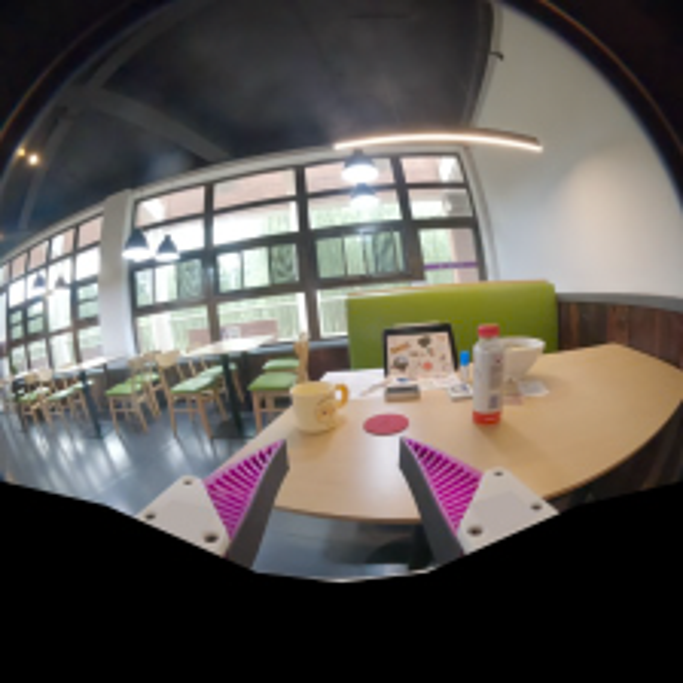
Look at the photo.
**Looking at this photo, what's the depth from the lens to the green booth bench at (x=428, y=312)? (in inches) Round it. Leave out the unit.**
53

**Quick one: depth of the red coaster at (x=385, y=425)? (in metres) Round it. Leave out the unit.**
0.49

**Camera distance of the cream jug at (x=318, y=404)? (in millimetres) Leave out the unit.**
475

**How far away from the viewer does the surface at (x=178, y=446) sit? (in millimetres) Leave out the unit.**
1786

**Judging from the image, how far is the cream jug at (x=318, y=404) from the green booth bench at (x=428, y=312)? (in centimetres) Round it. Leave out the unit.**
102

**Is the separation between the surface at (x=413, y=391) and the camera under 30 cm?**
No

